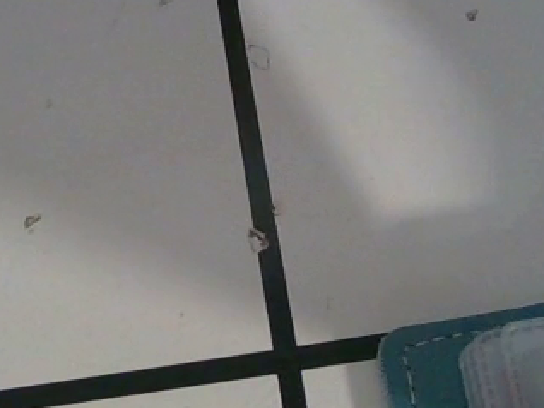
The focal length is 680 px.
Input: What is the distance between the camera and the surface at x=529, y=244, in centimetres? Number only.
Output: 11.7
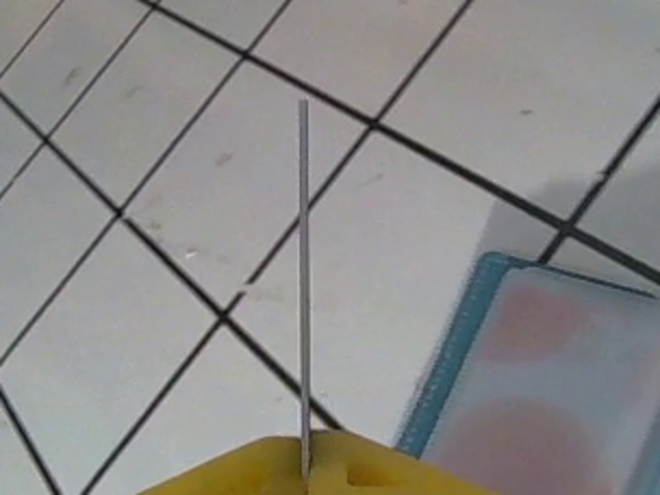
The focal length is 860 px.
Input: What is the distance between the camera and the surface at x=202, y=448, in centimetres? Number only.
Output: 32.8
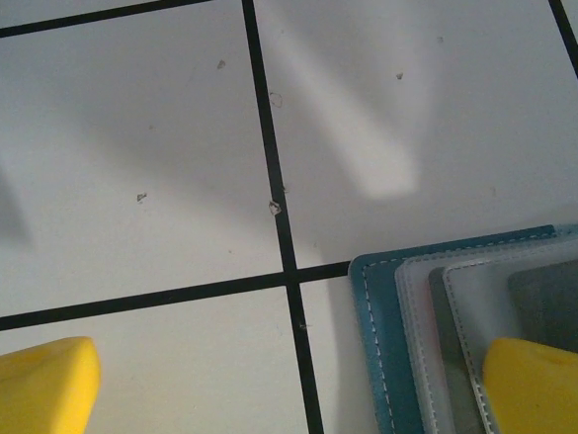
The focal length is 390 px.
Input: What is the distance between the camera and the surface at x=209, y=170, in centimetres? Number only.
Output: 12.0
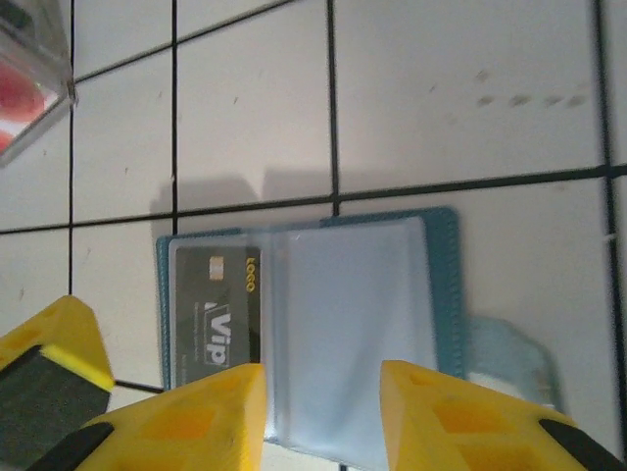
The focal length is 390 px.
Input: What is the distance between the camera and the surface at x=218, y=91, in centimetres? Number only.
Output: 20.7
